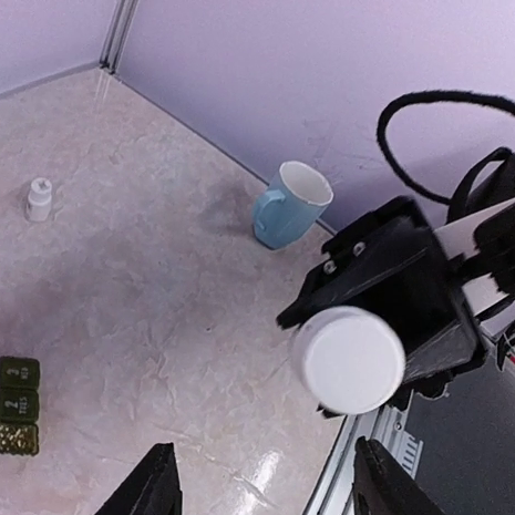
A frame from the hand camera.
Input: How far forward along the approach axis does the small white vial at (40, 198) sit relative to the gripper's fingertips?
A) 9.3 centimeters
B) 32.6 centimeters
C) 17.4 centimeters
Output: B)
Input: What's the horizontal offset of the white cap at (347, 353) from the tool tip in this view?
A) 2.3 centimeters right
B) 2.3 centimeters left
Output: A)
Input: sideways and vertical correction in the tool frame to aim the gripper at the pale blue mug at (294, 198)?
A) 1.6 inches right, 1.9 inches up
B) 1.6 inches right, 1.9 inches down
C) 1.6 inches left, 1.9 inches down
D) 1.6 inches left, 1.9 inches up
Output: B)
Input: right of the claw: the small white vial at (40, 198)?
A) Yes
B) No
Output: B)
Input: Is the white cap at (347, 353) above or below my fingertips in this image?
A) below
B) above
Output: B)
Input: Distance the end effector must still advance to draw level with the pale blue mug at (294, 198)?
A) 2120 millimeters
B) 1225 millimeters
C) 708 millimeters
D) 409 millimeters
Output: D)
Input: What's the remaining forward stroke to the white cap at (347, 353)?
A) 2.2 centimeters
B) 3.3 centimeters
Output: A)
